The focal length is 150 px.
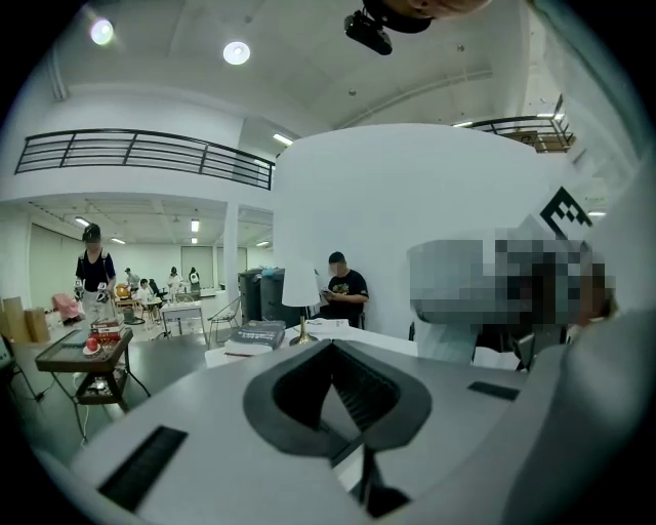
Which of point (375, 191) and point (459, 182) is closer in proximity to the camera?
point (459, 182)

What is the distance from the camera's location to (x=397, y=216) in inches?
55.85

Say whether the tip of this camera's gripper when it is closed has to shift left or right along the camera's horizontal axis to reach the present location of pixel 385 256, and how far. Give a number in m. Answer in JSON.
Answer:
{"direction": "right", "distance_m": 0.556}

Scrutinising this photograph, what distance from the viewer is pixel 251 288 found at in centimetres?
203.3

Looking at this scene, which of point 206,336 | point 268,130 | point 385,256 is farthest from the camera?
point 268,130

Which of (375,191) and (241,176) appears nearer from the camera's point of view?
(375,191)

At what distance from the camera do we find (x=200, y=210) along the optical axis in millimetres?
2774

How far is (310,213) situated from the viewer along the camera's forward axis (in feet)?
7.39

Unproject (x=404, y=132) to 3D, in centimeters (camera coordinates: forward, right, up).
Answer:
(129.0, 80.6, 138.4)

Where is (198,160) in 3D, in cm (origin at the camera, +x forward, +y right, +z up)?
(221.5, -263.5, 201.7)

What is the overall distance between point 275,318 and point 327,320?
92.6 cm

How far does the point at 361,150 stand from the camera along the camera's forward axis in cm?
165.5

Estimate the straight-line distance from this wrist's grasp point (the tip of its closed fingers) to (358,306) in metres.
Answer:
1.49

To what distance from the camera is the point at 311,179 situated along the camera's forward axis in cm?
226.8

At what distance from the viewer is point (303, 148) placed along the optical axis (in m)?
2.45

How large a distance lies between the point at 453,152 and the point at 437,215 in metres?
0.64

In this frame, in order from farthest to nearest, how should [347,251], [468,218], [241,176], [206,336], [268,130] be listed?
[268,130], [241,176], [206,336], [347,251], [468,218]

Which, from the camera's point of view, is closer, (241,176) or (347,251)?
(347,251)

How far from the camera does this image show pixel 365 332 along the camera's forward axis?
2.445 ft

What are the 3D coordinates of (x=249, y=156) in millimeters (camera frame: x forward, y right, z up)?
(2898, -1822, 2381)

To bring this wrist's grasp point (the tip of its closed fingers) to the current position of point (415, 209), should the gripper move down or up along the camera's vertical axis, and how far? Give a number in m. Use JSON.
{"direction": "up", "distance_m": 0.531}

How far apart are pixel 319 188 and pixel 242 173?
2.12m

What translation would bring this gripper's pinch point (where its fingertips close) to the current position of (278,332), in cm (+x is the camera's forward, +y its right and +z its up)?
(47.7, -22.0, -24.4)

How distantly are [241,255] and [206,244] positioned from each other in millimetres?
1266

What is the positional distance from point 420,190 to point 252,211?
321.8cm

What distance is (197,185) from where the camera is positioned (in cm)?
219.1

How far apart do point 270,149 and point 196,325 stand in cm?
484.4
